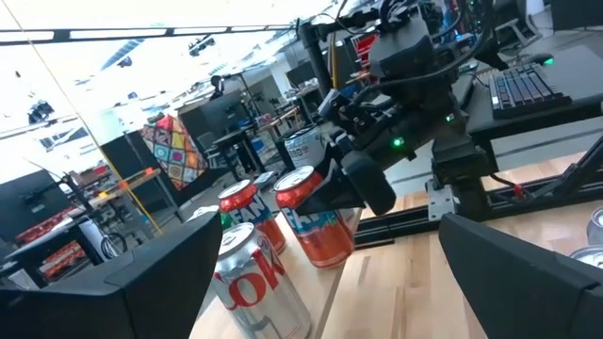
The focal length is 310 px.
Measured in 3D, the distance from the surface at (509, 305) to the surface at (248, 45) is 5.47 m.
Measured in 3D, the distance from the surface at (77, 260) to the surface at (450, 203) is 4.52 m.
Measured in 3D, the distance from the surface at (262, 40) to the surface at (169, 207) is 3.05 m.
